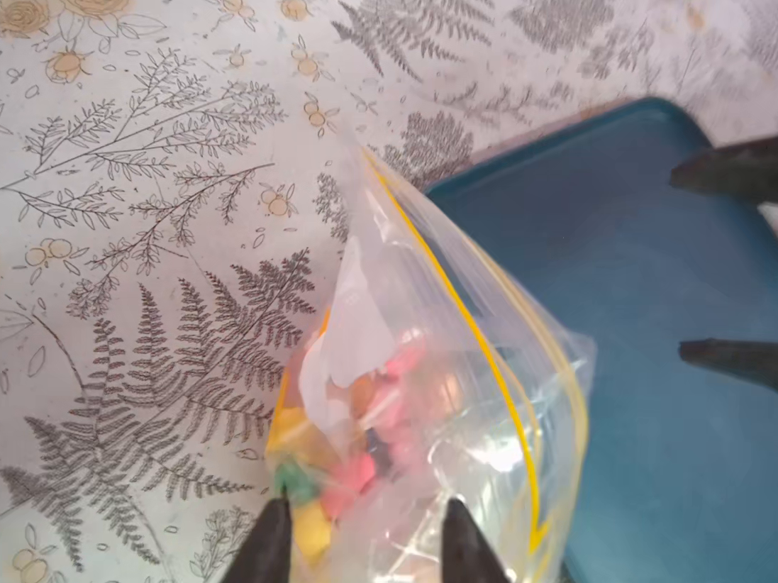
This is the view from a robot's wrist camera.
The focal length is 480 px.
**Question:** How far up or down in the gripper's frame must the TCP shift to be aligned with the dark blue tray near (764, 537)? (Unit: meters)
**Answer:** It's 0.157 m down.

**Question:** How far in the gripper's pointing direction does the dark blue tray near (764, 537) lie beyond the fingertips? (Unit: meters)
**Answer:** I'd say 0.098 m.

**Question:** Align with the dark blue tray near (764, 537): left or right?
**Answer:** Should be right.

